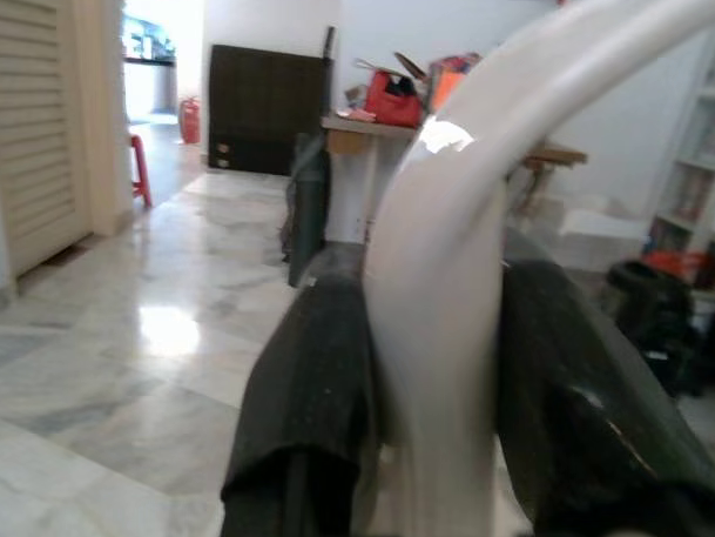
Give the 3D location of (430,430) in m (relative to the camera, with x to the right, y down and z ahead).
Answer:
(0.011, 0.025, 0.073)

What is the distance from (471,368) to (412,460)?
0.019 metres

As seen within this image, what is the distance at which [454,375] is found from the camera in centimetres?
6.9

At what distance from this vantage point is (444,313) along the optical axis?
2.55 inches

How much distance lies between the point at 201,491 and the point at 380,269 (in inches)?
41.58

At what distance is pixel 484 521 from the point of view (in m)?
0.086

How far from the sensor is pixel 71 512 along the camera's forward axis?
89.5 cm

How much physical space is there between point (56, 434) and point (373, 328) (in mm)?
1232

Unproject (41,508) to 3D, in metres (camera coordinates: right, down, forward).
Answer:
(-0.585, 0.443, 0.896)

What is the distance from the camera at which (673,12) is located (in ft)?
0.233

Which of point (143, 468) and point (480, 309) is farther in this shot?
point (143, 468)

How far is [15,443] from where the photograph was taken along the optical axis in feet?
3.332

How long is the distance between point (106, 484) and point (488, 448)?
1094mm

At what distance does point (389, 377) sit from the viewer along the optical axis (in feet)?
0.232

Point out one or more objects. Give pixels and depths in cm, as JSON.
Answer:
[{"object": "dustpan handle", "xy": [451, 266], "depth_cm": 6.2}]

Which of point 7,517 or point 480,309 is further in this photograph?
point 7,517

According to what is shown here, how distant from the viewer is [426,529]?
3.27 inches
